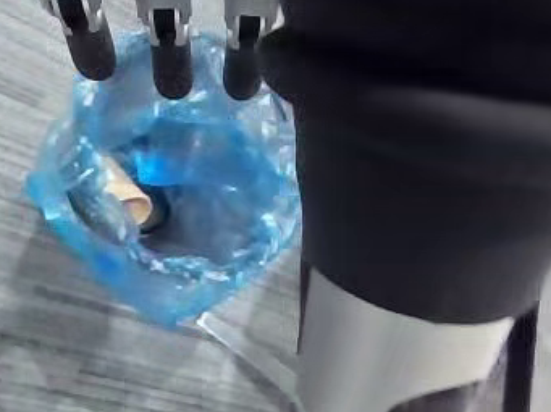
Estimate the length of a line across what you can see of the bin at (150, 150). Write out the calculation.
True size ~ 22.1 cm
Edge pixels: (77, 77), (269, 269)
Apparent size = sqrt((269 - 77)**2 + (269 - 77)**2) = 272 px
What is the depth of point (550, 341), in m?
0.908
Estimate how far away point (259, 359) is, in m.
0.655
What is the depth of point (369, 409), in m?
0.079
